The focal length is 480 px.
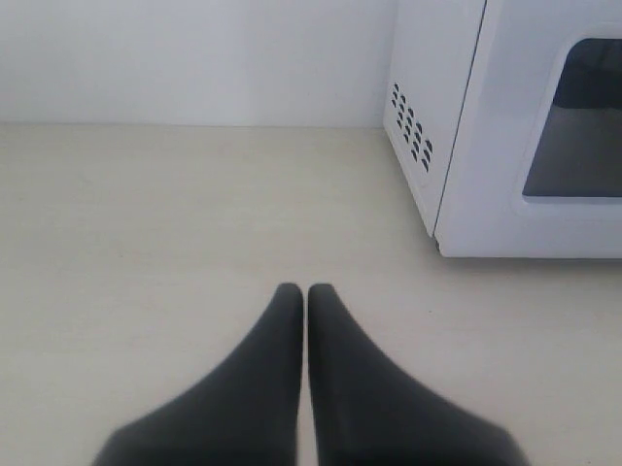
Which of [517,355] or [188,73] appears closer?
[517,355]

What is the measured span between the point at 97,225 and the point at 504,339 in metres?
0.374

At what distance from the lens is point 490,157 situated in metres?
0.358

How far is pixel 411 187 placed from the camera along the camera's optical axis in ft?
1.634

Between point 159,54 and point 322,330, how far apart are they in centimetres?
58.6

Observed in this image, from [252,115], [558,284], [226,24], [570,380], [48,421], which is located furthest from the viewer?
[252,115]

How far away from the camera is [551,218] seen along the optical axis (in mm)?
388

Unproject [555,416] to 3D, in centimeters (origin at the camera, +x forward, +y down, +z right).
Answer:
(30.5, 13.0, 15.5)

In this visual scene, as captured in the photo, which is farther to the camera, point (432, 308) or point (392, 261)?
point (392, 261)

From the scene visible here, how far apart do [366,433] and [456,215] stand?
35.3 centimetres

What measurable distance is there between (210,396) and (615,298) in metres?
0.426

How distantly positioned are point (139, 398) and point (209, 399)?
0.278 metres

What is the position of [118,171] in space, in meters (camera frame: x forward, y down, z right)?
(0.553, -0.046, -0.220)

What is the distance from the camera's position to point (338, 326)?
9.0cm

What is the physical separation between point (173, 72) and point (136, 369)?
16.03 inches

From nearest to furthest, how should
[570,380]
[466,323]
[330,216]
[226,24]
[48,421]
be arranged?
[48,421]
[570,380]
[466,323]
[330,216]
[226,24]

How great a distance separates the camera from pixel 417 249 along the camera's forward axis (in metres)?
0.446

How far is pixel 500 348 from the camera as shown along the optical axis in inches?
13.81

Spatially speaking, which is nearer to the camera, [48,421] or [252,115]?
[48,421]

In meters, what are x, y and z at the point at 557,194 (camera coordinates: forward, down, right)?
(0.384, -0.013, 0.198)

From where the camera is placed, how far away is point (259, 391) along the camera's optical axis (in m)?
0.068

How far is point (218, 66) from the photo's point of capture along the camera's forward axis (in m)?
0.611

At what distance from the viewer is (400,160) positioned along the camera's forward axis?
0.542 metres
